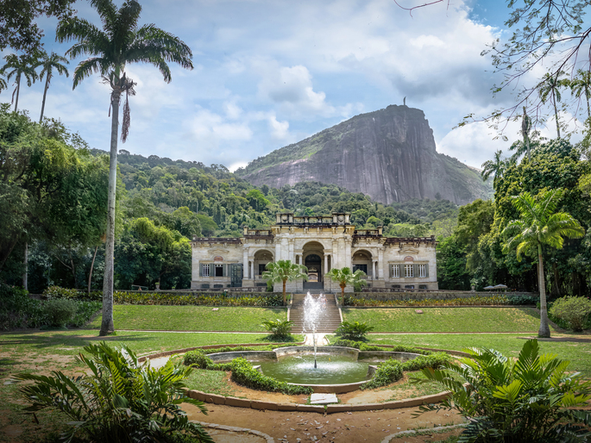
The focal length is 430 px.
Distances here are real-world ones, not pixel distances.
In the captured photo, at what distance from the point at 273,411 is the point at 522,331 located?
1905cm

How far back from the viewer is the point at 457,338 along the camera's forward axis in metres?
18.0

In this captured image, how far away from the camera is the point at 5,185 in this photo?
17917 millimetres

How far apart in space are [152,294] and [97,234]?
8.69 m

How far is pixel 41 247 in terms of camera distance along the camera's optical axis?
32686 mm

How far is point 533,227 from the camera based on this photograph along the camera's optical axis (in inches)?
712

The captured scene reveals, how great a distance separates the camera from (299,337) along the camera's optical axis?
18.6 m

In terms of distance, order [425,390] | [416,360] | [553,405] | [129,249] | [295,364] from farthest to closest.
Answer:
[129,249] > [295,364] > [416,360] > [425,390] > [553,405]

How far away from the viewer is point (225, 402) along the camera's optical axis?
774cm

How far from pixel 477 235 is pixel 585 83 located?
30994mm

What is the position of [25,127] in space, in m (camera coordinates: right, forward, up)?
(-11.70, 19.84, 4.08)

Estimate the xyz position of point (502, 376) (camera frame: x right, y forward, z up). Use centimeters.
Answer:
(228, 460, -170)

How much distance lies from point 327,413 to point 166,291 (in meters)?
25.1

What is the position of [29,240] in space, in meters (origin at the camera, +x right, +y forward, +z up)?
(-11.83, 20.37, -0.88)

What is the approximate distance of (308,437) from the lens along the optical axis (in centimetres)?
600

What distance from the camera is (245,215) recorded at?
79285mm

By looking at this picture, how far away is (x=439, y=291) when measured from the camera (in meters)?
28.9

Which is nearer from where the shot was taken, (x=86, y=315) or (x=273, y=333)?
(x=273, y=333)

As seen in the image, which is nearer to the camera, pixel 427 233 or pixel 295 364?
pixel 295 364

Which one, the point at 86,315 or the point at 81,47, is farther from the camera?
the point at 86,315

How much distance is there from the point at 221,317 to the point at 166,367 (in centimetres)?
1965

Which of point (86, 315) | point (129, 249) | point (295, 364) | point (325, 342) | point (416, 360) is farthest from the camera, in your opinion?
point (129, 249)

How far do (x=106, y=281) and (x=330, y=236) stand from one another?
20.3 meters
